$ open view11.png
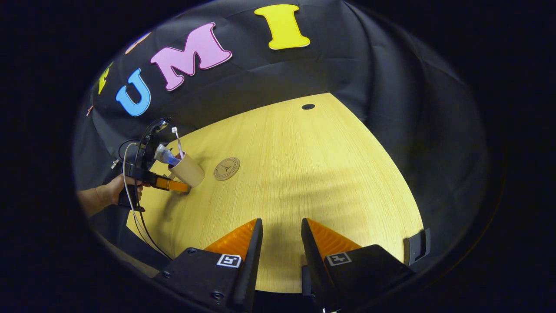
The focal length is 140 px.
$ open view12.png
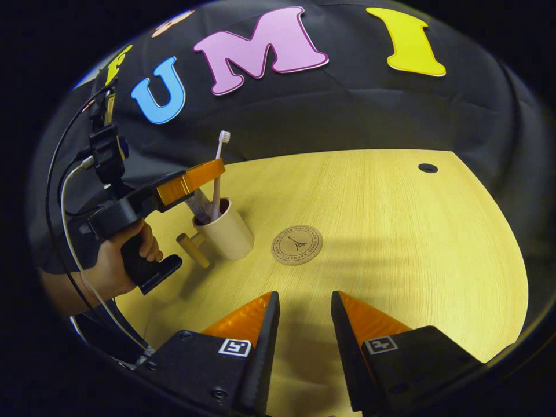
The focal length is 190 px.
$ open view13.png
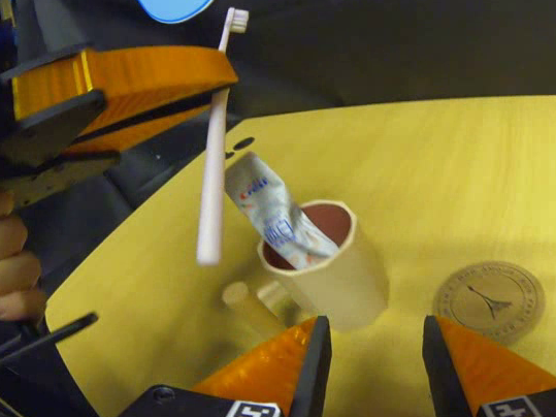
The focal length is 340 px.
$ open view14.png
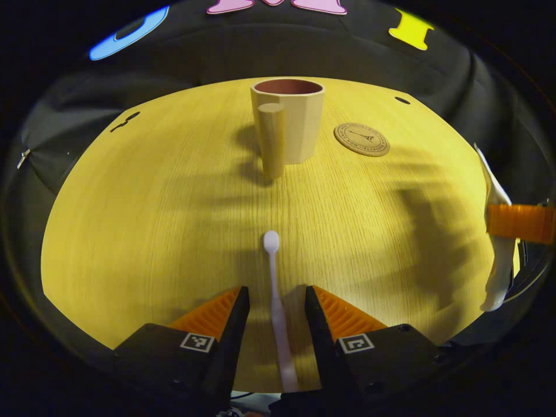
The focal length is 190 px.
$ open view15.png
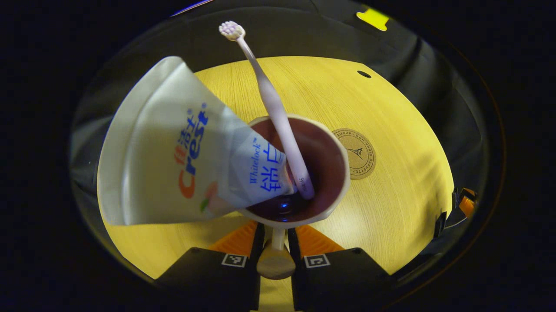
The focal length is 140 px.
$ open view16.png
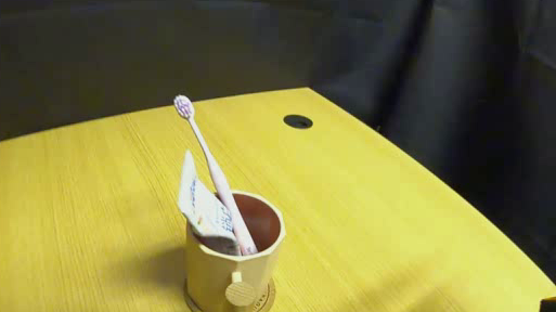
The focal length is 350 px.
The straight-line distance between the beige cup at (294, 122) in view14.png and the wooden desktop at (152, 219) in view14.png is 20cm.
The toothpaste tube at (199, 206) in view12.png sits 28cm from the camera.
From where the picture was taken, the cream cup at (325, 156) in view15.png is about 10cm away.
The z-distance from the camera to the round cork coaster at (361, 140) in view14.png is 25cm.
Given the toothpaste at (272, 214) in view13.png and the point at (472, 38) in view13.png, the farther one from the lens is the point at (472, 38) in view13.png.
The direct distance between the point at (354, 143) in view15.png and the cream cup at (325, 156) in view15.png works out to 14cm.
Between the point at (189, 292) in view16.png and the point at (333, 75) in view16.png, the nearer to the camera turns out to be the point at (189, 292) in view16.png.
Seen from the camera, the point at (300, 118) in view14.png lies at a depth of 16cm.
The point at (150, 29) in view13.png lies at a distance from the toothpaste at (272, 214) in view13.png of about 73cm.
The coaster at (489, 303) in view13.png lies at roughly 21cm from the camera.
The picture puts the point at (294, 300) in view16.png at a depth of 32cm.
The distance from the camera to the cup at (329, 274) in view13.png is 21cm.
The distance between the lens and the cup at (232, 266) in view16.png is 22cm.
